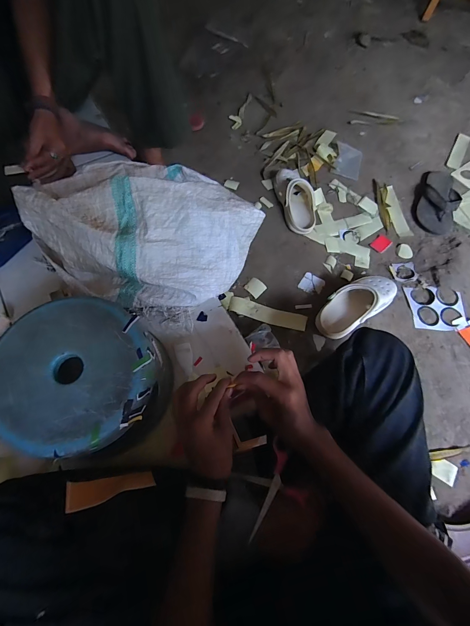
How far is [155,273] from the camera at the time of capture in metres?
0.532

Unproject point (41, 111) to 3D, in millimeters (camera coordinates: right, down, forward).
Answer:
(-399, -416, 611)

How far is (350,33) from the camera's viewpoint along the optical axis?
133.8 cm

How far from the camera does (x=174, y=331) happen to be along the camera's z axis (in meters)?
0.605

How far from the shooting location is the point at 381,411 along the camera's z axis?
17.72 inches

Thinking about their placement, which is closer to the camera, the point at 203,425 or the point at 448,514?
the point at 203,425

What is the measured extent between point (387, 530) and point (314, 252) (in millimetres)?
665

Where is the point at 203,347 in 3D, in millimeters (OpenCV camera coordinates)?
(-64, 70, 605)

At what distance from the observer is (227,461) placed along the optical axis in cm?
40.5

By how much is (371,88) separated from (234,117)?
1.856 ft

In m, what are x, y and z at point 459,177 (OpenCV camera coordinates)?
(0.761, -0.460, 1.005)

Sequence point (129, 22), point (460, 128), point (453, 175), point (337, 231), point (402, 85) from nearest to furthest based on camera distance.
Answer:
point (129, 22) < point (337, 231) < point (453, 175) < point (460, 128) < point (402, 85)

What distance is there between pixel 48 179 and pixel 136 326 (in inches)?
17.38

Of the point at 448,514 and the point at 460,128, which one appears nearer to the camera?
the point at 448,514

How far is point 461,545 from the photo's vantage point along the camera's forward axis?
0.549m

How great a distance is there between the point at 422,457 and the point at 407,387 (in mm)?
100

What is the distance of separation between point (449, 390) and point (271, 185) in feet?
2.464

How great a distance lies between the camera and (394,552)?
0.363m

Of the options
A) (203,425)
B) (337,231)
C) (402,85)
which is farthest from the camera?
(402,85)

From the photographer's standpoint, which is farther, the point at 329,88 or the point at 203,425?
the point at 329,88

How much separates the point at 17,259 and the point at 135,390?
1.581ft

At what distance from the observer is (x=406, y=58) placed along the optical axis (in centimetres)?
121.7

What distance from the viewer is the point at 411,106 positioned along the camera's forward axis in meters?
1.203
